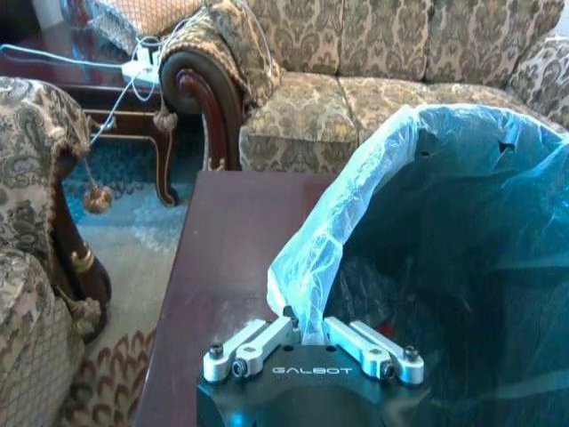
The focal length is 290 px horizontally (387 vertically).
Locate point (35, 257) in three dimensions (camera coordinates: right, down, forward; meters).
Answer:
(-0.646, 0.081, 0.734)

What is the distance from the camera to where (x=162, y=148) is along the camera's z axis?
4.566 feet

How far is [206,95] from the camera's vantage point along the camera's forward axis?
1.192 meters

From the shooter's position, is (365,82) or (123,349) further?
(365,82)

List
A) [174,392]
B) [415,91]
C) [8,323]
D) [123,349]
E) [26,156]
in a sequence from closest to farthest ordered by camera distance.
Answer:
[174,392] → [8,323] → [26,156] → [123,349] → [415,91]

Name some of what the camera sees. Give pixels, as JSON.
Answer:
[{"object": "translucent liner bag", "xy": [356, 231]}]

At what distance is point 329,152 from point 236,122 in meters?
0.421

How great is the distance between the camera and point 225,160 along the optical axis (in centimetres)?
132.2

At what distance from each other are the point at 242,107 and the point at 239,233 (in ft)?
2.275

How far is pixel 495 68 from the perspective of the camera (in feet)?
5.609

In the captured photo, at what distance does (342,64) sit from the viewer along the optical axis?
167.2 cm

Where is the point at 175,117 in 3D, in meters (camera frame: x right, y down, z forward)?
(-0.491, -0.320, 1.263)

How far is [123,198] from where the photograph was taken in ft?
5.146

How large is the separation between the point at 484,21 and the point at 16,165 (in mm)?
2133

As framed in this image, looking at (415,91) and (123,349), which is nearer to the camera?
(123,349)

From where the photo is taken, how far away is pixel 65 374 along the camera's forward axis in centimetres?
90.2

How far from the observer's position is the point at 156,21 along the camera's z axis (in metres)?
1.411

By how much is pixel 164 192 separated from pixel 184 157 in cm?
17.2
